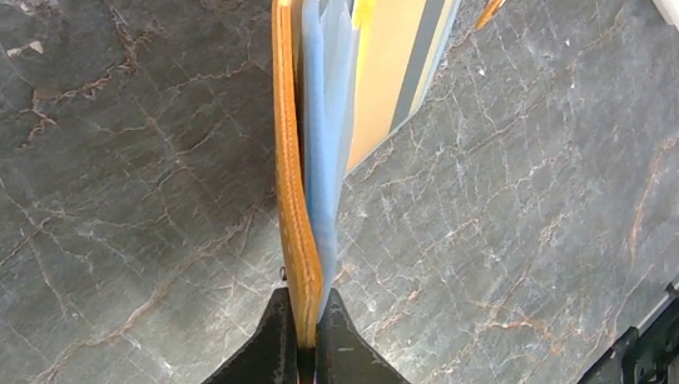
Prompt: Where along the depth axis is pixel (39, 245), counting from the camera?
Response: 5.9 in

Prompt: 14 in: is pixel (417, 169) farther than that from the camera?
Response: no

Prompt: Depth reading at pixel (620, 51)?
Response: 13.2 in

Prompt: Which is closer to the camera if you compare pixel (541, 96) and pixel (104, 103)?
Response: pixel (104, 103)

Prompt: How far is pixel (209, 91) from where the picture was taken?
Response: 7.0 in

Prompt: the depth at pixel (625, 372)?
Response: 15.7 in

Prompt: Quick check: how far is pixel (625, 372) from pixel (620, 51)?
Response: 9.1 in

Prompt: How far is pixel (104, 103) away from pixel (417, 169)?
Response: 5.3 in

